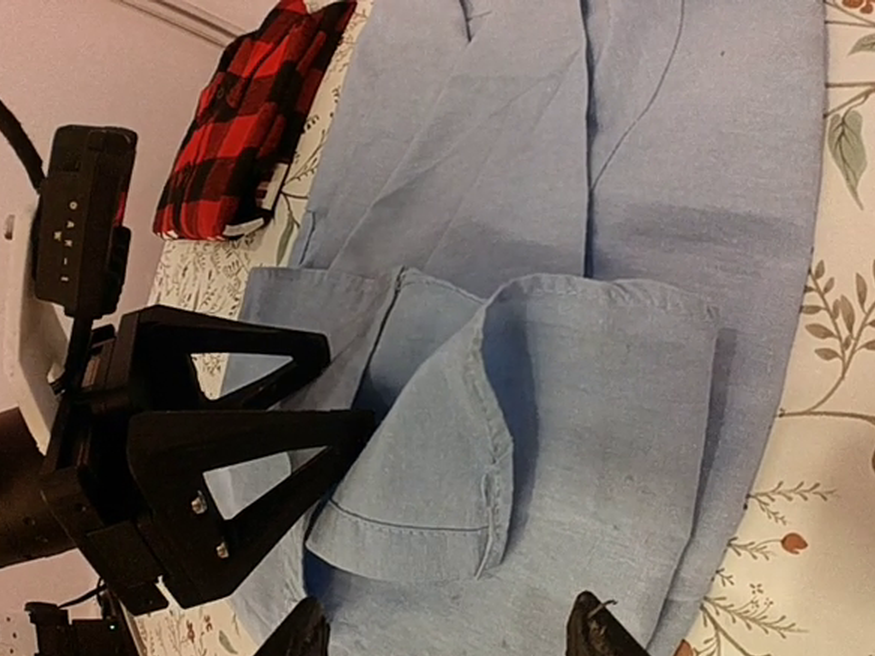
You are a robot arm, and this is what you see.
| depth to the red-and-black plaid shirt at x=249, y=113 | 354 millimetres |
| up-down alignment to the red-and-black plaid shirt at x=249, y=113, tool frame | Up by 111 millimetres |
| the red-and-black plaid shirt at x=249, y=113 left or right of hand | Left |
